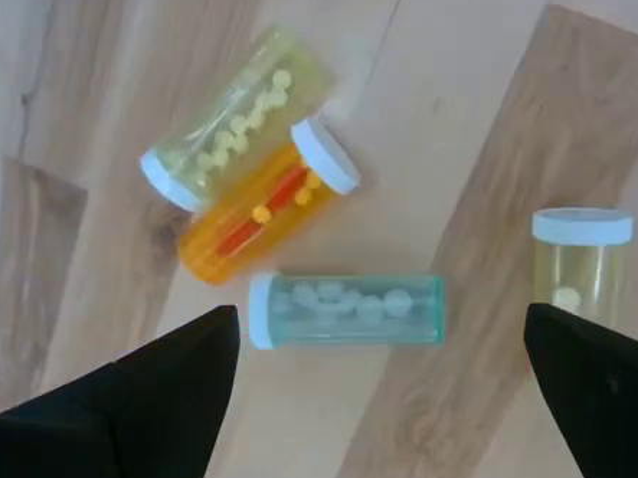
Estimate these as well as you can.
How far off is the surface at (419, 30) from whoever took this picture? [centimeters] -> 15.0
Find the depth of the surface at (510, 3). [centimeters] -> 14.2
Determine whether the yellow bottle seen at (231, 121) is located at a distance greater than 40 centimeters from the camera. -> No.
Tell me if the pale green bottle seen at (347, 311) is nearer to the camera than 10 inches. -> Yes.
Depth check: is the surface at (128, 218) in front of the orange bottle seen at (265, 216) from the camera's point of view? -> No.
